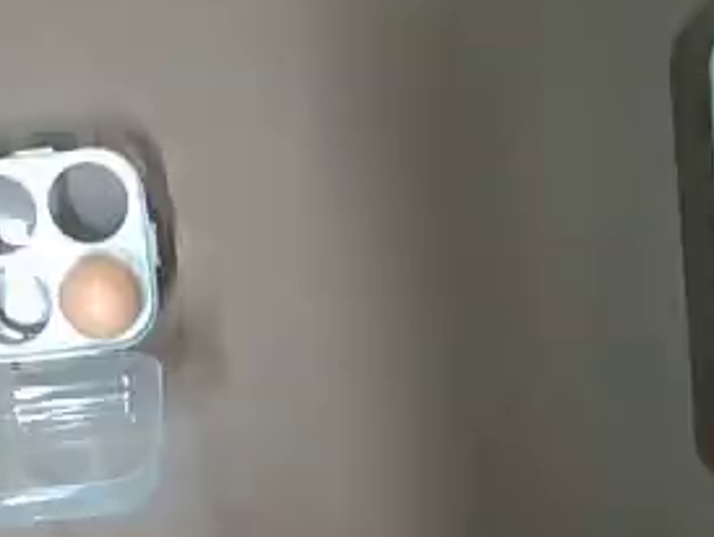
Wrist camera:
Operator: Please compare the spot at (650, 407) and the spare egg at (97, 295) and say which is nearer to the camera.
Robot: The spare egg at (97, 295).
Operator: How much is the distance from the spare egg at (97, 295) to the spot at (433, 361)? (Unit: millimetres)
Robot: 188mm.
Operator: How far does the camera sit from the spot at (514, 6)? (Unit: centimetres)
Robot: 54.0cm.
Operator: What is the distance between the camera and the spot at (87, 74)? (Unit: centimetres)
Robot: 51.4cm.
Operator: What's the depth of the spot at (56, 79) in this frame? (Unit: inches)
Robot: 20.2in.
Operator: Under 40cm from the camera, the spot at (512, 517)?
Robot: No.
